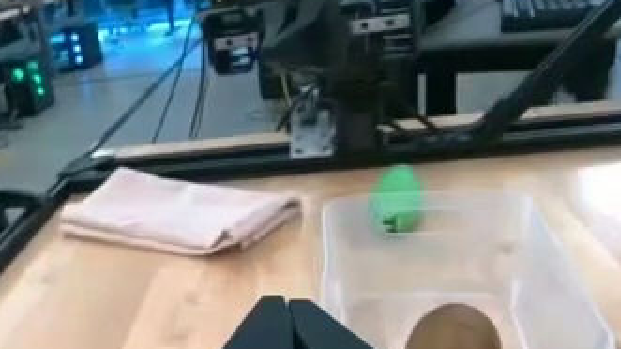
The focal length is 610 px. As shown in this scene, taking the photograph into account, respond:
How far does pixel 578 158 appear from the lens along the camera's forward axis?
2.330 feet

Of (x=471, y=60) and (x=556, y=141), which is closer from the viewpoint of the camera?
(x=556, y=141)

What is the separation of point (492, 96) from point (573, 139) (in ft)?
1.201

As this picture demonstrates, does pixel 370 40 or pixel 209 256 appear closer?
pixel 370 40

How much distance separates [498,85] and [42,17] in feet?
13.836

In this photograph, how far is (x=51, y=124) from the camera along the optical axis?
14.440 ft

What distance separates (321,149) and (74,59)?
14.772ft

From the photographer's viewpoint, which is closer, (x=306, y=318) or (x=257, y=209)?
(x=306, y=318)

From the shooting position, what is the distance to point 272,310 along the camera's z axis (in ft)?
0.325

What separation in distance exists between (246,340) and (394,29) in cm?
44.3

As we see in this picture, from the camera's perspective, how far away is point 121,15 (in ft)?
15.246

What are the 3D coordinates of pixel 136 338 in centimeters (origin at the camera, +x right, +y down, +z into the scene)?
(-13.3, 12.4, 44.1)

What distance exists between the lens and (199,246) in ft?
1.812

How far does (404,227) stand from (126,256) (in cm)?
27.3

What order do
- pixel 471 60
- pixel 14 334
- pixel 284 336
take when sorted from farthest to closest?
pixel 471 60
pixel 14 334
pixel 284 336

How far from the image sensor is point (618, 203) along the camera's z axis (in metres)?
0.594

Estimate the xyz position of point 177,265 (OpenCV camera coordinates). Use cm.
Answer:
(-12.3, 8.3, 54.3)

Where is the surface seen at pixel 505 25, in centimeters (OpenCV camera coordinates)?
(31.7, -24.4, 107.1)

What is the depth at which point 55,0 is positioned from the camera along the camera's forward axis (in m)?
4.415

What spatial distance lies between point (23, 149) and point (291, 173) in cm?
374.2

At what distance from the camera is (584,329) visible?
31.3 centimetres

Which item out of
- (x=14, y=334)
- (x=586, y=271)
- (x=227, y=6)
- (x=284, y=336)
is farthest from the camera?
(x=227, y=6)

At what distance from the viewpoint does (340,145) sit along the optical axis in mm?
738
